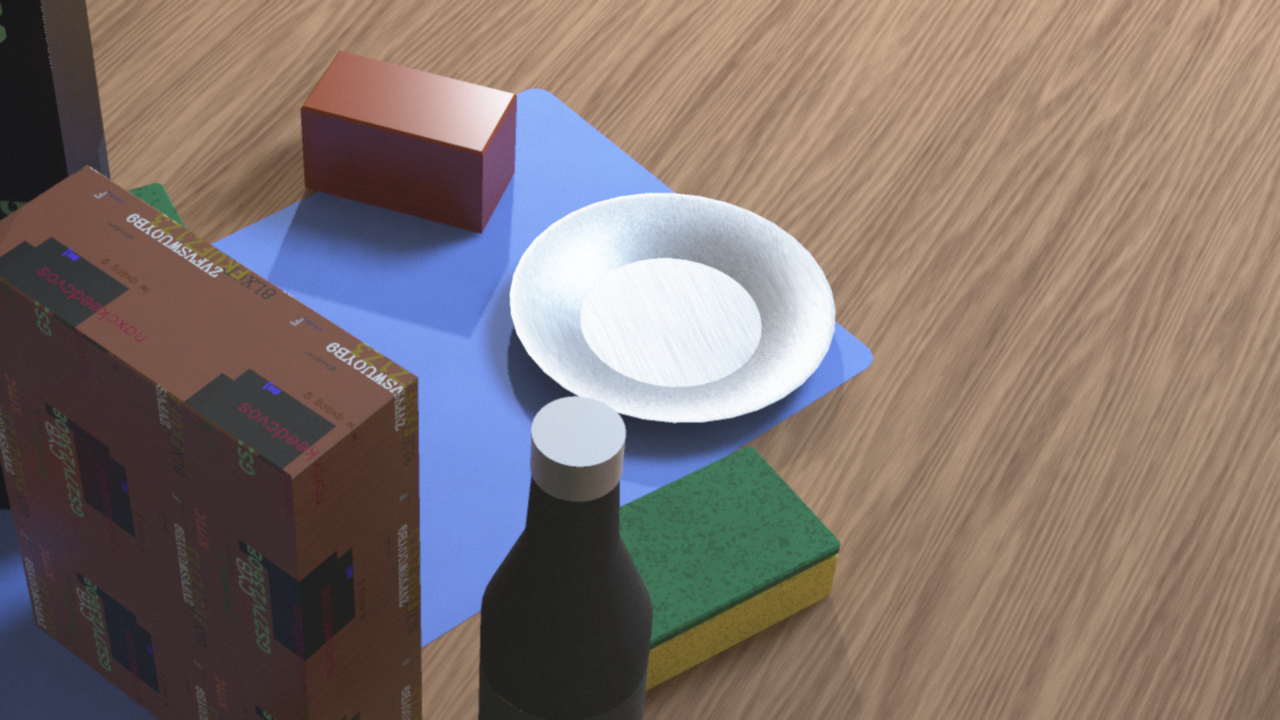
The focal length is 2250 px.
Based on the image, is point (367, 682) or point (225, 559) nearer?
point (225, 559)

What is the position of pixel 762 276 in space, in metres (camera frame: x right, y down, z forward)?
(0.060, -0.041, 1.093)

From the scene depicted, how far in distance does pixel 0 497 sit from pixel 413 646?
22.7 cm

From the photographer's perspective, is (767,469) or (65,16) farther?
(767,469)

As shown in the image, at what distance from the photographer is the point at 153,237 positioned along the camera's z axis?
78.8 cm

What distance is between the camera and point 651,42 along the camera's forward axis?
4.035 feet

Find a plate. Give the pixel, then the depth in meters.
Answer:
[672,307], 1.081 meters

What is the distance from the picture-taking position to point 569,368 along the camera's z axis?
40.75 inches

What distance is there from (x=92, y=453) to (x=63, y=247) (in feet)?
0.246

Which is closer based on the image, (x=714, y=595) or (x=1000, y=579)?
(x=714, y=595)

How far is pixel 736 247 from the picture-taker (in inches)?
43.44

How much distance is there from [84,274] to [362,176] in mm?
347

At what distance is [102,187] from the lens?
31.66 inches

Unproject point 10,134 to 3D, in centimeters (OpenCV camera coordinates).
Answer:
(-22.9, -8.2, 82.0)

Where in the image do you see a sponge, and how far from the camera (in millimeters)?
(724, 558), 935 millimeters

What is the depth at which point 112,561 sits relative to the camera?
33.20 inches

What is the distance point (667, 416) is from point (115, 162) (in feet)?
1.073

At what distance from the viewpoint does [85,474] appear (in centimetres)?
81.5

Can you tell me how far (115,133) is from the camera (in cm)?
115.0
